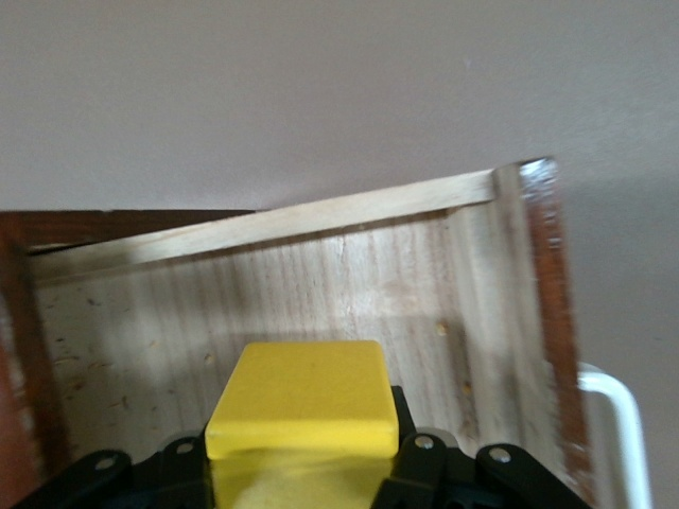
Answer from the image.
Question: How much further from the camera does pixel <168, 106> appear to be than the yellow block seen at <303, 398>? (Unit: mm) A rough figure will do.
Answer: 194 mm

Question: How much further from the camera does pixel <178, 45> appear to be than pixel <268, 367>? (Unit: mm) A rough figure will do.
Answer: 172 mm

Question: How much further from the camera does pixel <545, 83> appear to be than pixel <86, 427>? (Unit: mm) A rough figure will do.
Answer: 107 mm

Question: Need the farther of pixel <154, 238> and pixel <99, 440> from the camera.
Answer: pixel <99, 440>

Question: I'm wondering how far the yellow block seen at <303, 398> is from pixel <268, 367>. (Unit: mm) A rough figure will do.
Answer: 20 mm

